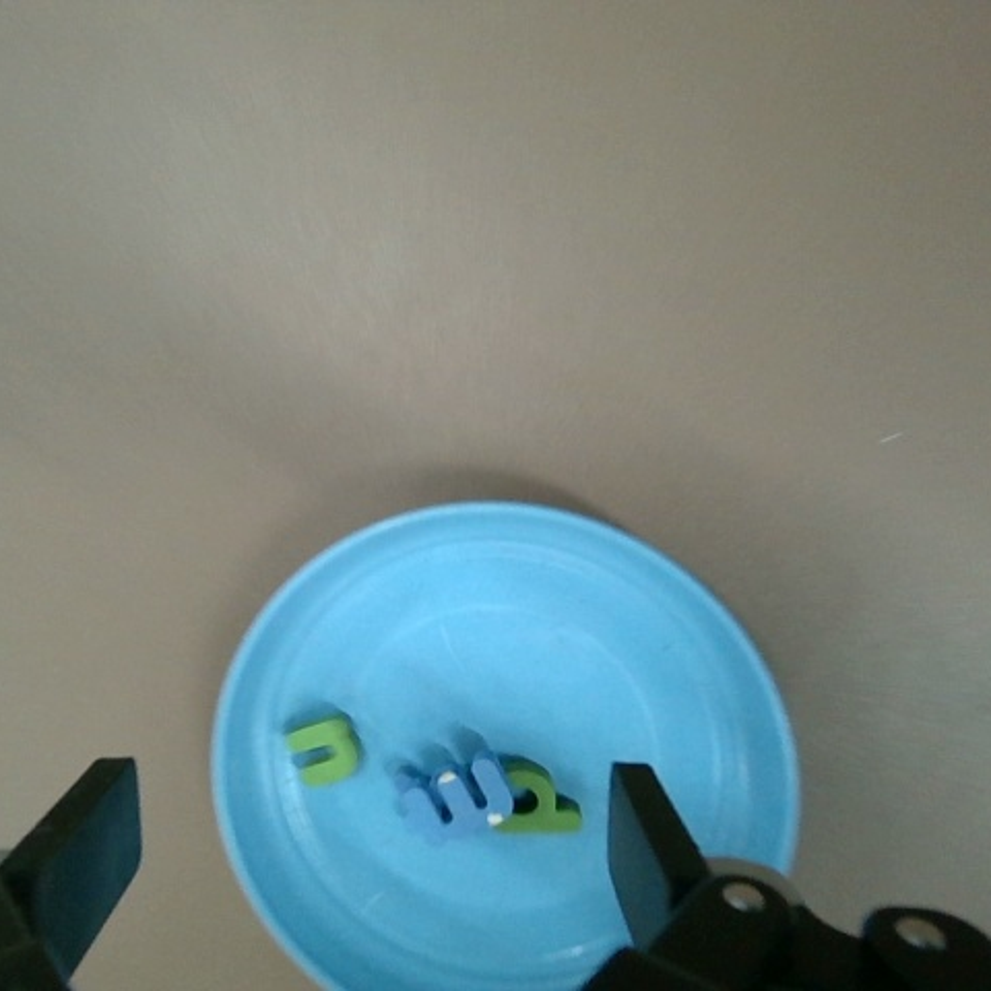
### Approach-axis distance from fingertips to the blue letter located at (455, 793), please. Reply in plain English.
Along where the gripper points, the separation between its tips and the blue letter located at (455, 793) is 11.5 cm.

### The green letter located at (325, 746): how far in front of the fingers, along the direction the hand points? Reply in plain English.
The gripper's remaining advance to be level with the green letter located at (325, 746) is 13.1 cm.

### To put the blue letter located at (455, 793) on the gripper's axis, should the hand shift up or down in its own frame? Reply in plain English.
In the gripper frame, pointing straight at the blue letter located at (455, 793) requires the gripper to move down.

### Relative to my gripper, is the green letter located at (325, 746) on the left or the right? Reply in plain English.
The green letter located at (325, 746) is positioned to the gripper's left.

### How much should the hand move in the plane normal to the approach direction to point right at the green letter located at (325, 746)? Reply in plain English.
The in-plane displacement from the gripper axis to the green letter located at (325, 746) amounts to 2.7 cm left and 4.0 cm down.

